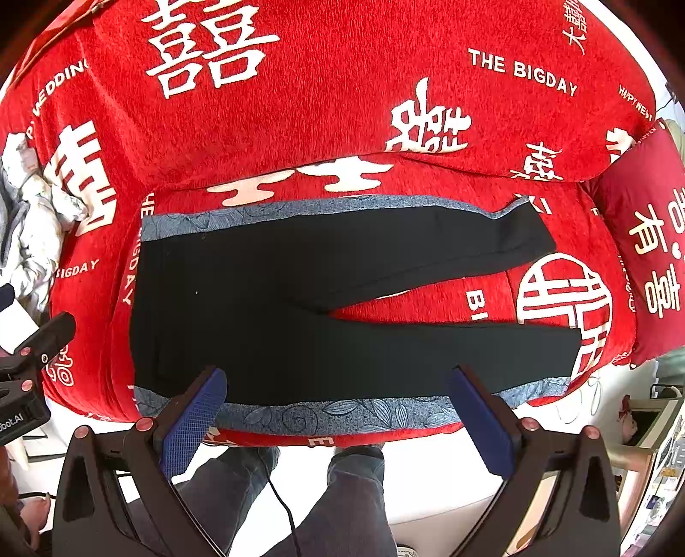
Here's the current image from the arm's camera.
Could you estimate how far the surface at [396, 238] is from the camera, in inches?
roughly 15.7 inches
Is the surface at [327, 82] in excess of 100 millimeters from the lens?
yes
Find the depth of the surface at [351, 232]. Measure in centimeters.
roughly 40.4 centimeters
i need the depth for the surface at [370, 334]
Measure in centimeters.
roughly 35.2 centimeters
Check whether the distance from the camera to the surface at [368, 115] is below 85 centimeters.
yes
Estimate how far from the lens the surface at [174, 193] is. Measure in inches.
roughly 18.2 inches
